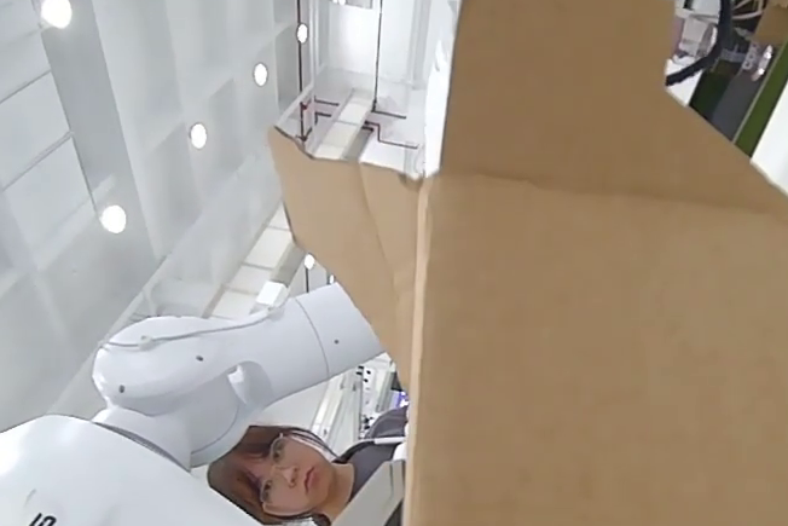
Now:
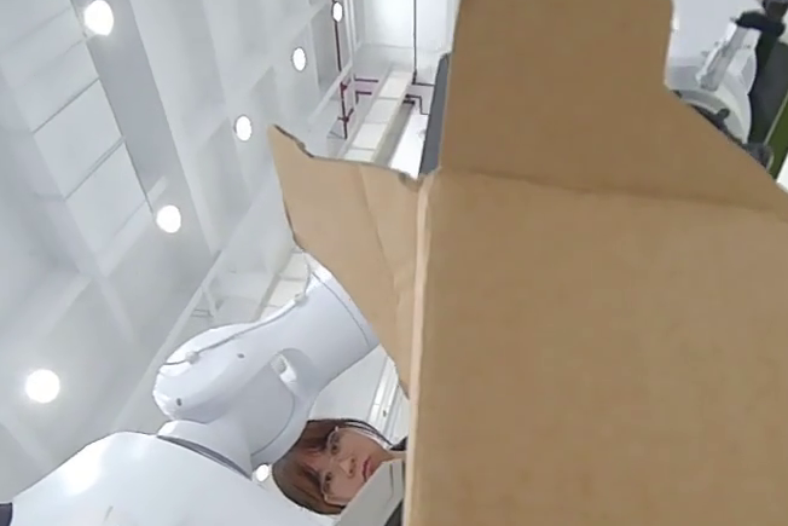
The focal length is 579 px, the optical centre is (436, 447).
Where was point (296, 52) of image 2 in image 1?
[258, 67]
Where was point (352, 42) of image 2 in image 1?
[315, 64]
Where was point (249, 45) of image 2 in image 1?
[211, 55]
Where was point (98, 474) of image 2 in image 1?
[21, 457]
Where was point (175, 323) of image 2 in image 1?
[111, 327]
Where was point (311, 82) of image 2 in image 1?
[270, 99]
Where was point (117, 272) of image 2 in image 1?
[53, 269]
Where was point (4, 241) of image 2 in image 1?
out of view
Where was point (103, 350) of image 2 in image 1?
[31, 348]
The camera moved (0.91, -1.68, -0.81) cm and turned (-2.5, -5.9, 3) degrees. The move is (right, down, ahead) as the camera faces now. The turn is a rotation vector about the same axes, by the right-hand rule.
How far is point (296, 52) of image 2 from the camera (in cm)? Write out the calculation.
Same point in image 1: (258, 67)
Lens distortion: too large to triangulate
Depth by eye ~ 611.5 cm
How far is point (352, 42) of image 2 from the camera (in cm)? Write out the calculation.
Same point in image 1: (315, 64)
Lens distortion: too large to triangulate
Depth by eye ~ 656.6 cm
